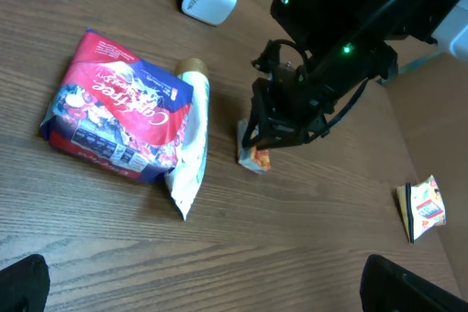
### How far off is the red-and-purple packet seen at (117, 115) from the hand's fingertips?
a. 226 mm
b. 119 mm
a

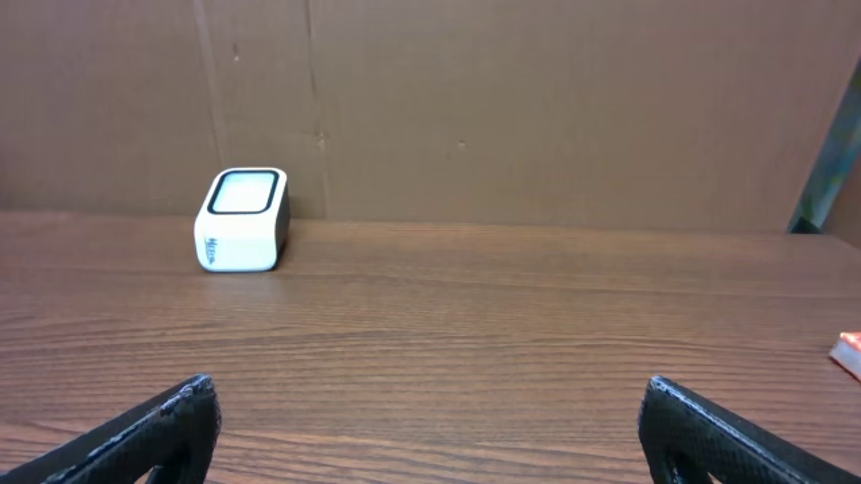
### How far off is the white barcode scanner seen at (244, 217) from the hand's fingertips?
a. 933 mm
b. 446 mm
b

